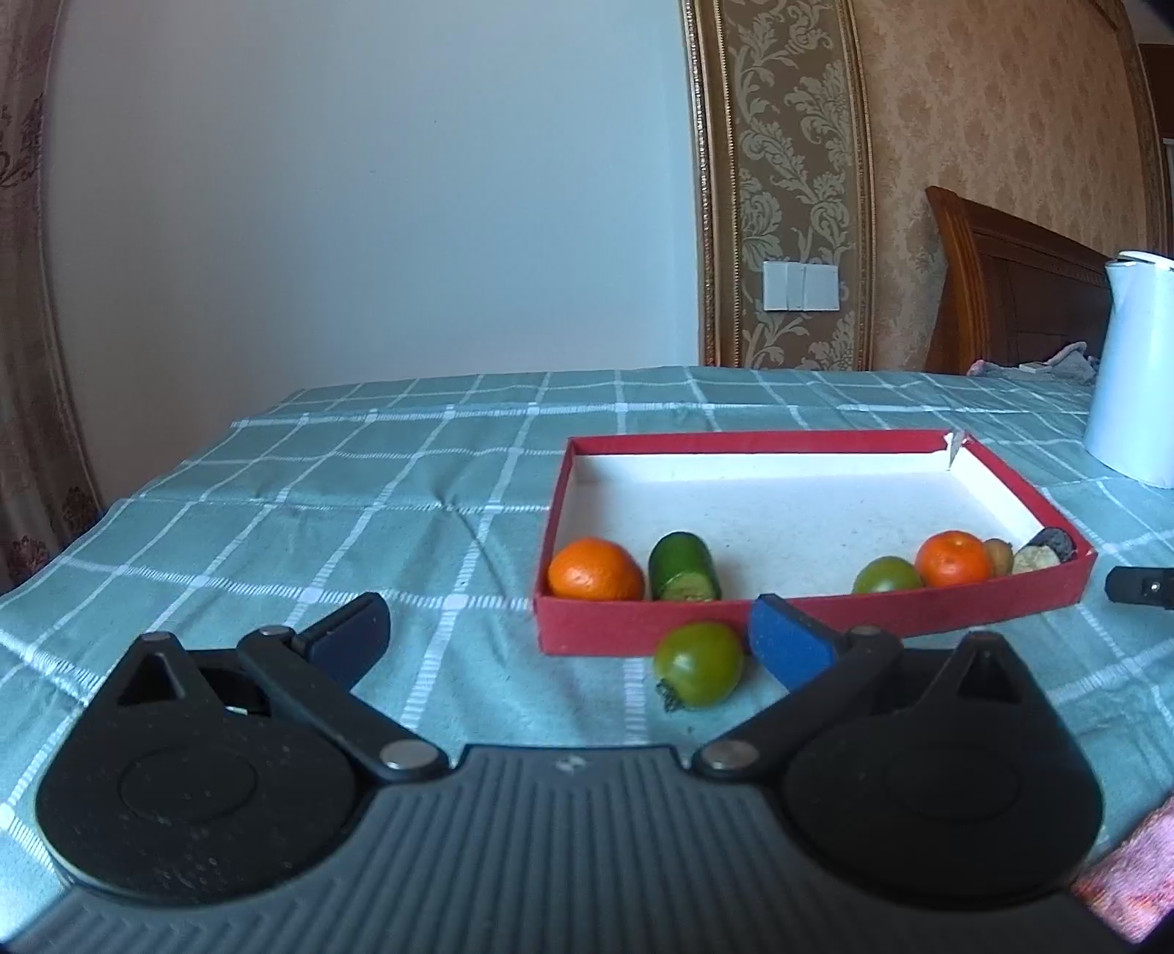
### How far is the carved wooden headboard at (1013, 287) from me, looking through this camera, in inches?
about 38.0in

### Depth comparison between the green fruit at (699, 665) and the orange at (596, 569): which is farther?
the orange

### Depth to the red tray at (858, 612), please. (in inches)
about 8.1in

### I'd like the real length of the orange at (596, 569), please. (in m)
about 0.040m

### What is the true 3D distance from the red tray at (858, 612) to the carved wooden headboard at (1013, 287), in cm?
about 133.0cm

